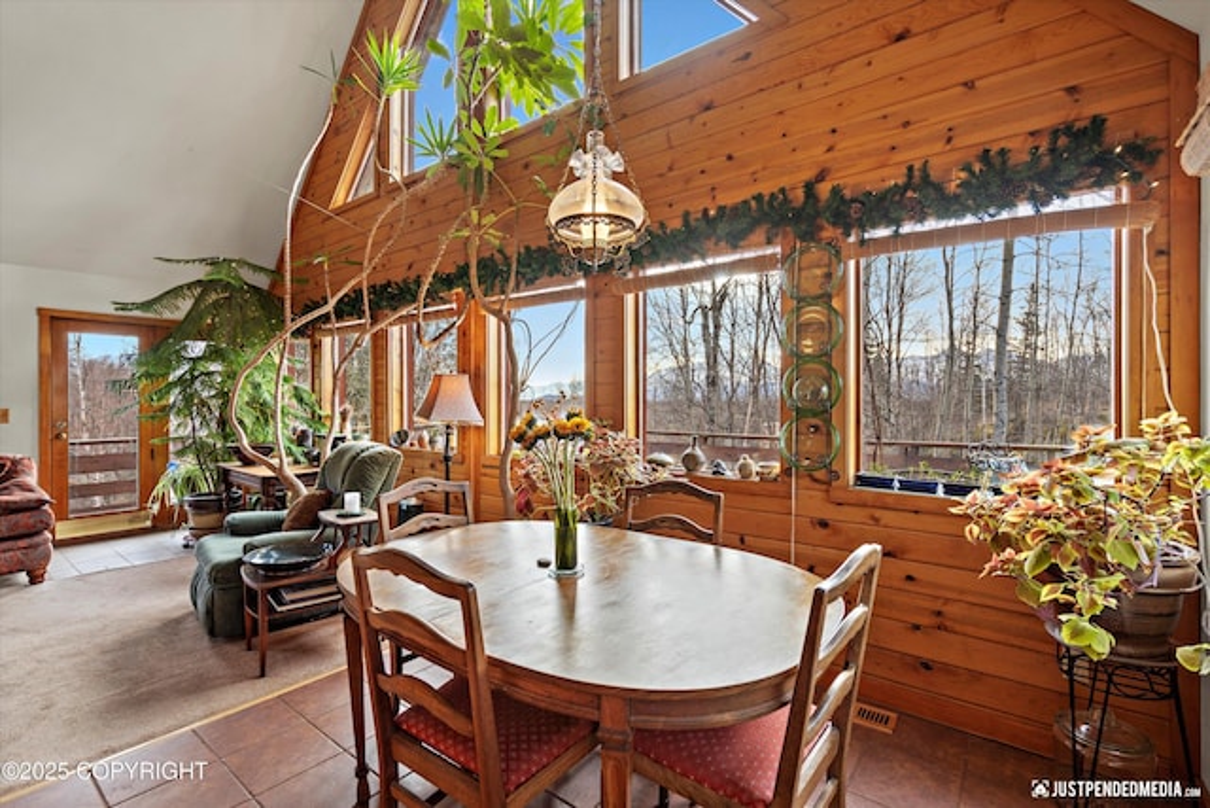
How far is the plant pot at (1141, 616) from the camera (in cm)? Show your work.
Opposite edges: (1190, 563), (1116, 654)
True size ≈ 34.1 cm
Apparent size = √((1190 − 1116)² + (654 − 563)²) = 117 px
Focal length ≈ 570 px
Depth = focal length × true size / apparent size = 570 × 34.1 / 117 = 166.1 cm
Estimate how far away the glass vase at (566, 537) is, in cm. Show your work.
Opposite edges: (564, 507), (566, 576)
True size ≈ 22.0 cm
Apparent size = √((566 − 564)² + (576 − 507)²) = 69 px
Depth = focal length × true size / apparent size = 570 × 22.0 / 69 = 181.7 cm
